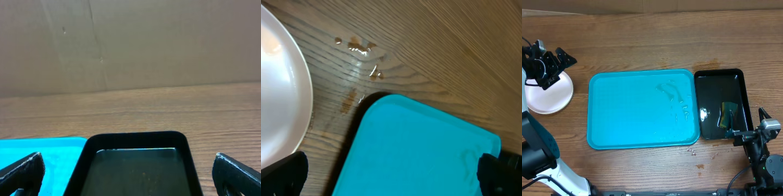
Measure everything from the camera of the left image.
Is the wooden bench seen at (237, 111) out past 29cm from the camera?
Yes
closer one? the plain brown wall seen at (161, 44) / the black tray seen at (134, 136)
the black tray
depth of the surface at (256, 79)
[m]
I'd estimate 0.578m.
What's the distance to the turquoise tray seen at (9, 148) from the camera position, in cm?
The camera is 40.8cm from the turquoise tray seen at (9, 148).
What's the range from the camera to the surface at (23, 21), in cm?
I'd estimate 56.1cm.
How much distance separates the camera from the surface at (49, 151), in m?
About 0.383m.
